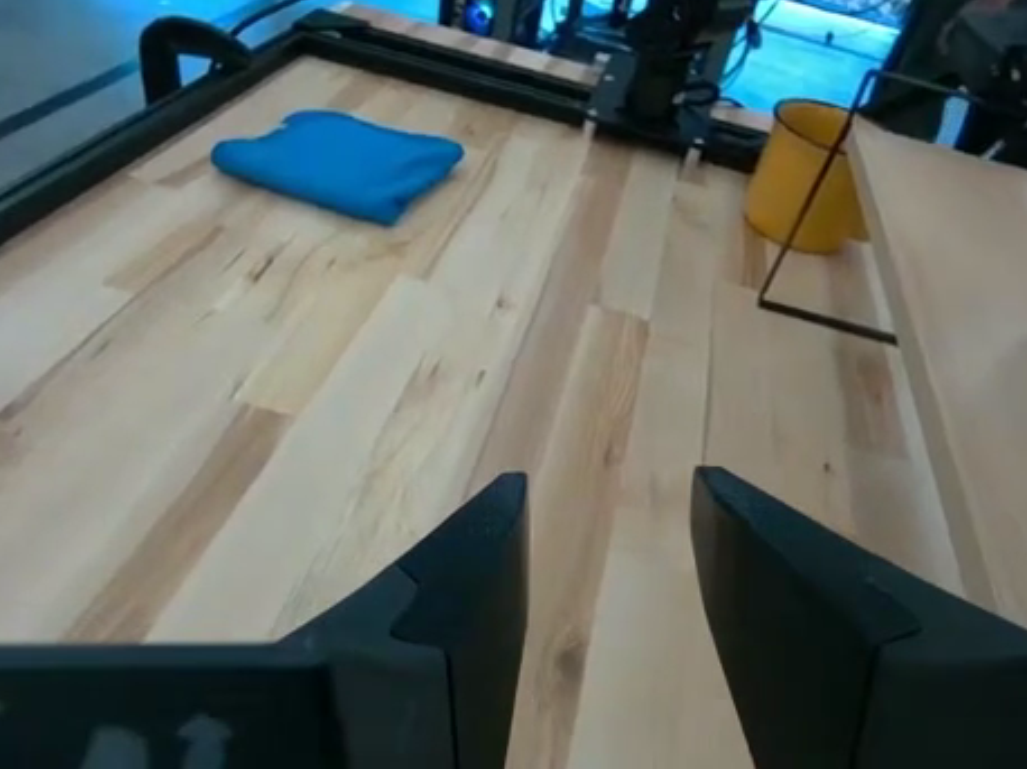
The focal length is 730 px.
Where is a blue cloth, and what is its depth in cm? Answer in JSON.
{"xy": [339, 164], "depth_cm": 56.5}
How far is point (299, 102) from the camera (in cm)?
66.7
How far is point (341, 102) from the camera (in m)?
0.683
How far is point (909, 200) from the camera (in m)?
0.388
